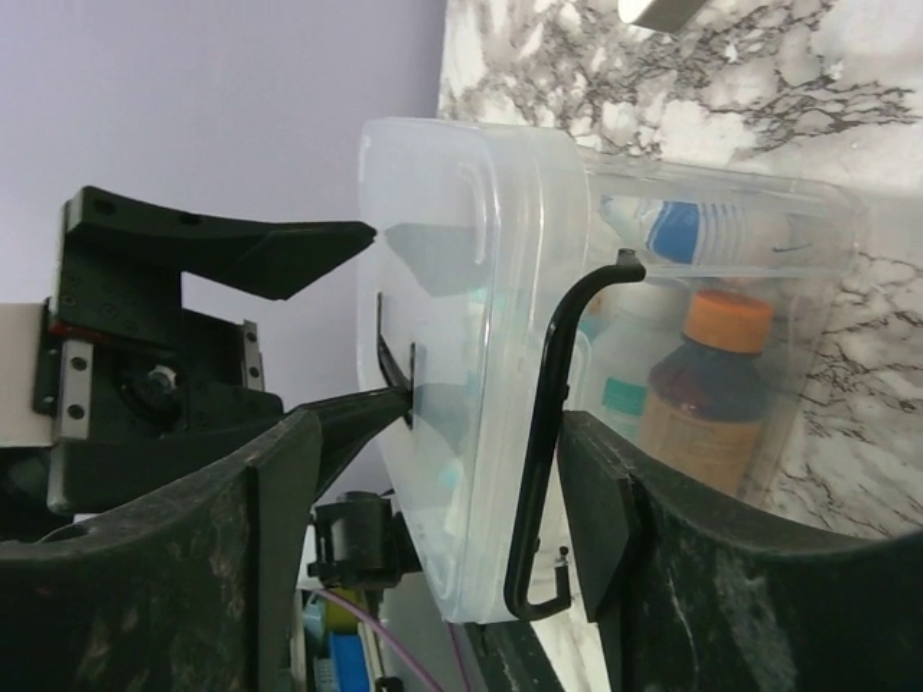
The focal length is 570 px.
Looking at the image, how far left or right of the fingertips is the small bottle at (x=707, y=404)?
right 0.094 m

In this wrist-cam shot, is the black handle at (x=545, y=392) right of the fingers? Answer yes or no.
yes

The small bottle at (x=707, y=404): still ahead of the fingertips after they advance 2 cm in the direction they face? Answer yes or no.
yes

